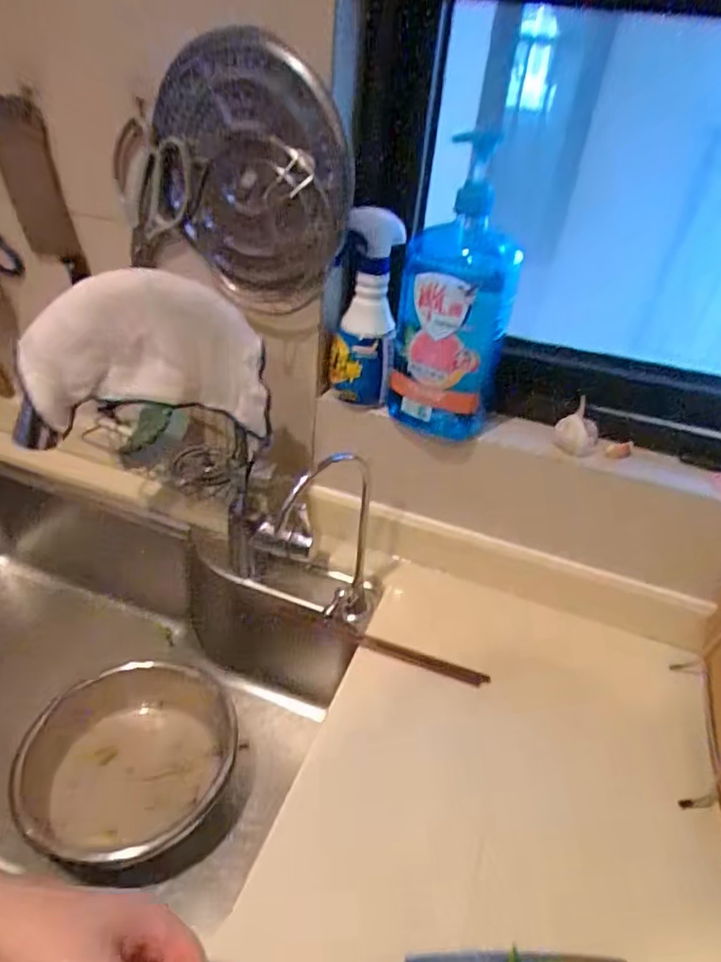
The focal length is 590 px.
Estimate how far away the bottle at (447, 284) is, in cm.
58.9
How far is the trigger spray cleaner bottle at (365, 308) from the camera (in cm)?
63.0
